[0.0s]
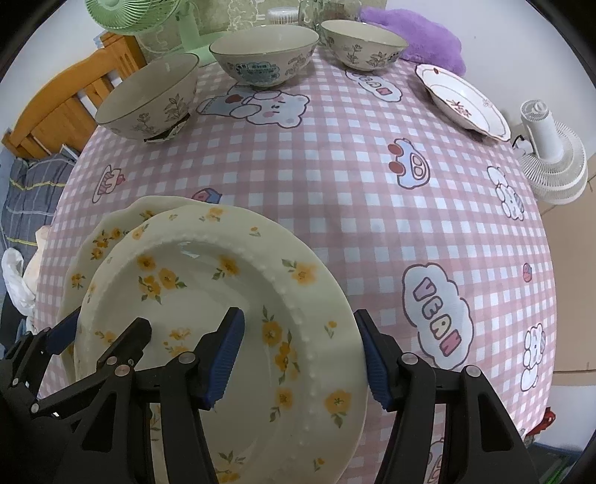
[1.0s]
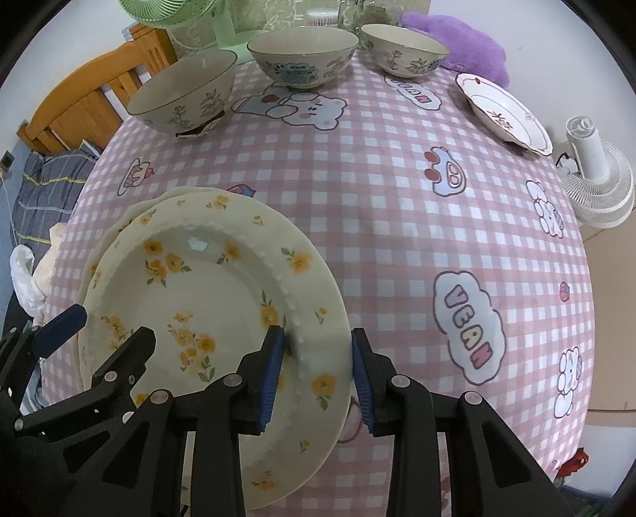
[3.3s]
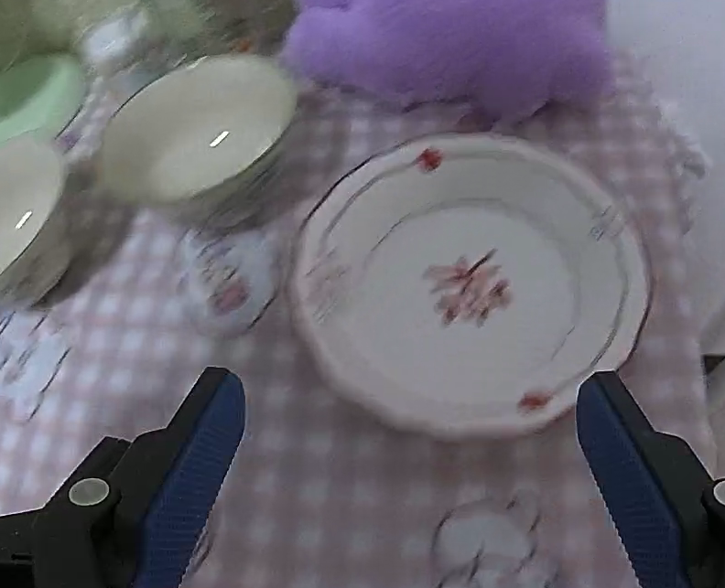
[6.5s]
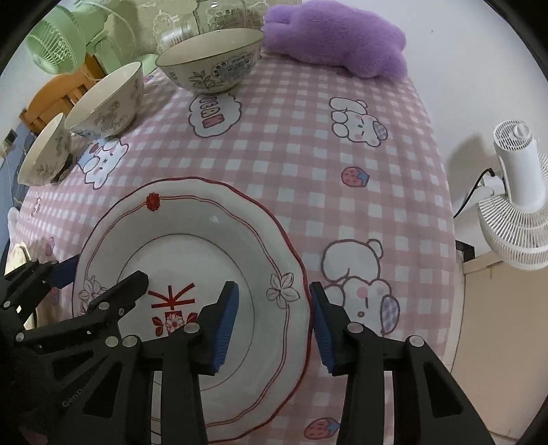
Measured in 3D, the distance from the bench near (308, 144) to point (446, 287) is 6.9 inches.
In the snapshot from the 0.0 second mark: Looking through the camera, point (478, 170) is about 7.8 inches away.
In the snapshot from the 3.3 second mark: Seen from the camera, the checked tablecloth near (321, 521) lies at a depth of 9.8 inches.
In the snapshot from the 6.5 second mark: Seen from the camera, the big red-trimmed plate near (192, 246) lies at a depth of 5.5 inches.
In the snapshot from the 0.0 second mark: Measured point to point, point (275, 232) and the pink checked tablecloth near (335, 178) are 3.9 inches apart.
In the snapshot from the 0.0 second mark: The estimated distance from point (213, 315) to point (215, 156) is 5.9 inches.
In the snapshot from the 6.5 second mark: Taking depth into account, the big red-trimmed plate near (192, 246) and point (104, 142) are 9.3 inches apart.
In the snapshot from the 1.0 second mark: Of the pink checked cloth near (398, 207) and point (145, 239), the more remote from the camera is the pink checked cloth near (398, 207).
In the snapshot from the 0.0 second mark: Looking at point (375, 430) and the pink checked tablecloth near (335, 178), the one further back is the pink checked tablecloth near (335, 178).
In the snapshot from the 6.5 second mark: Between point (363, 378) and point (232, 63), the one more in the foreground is point (363, 378).
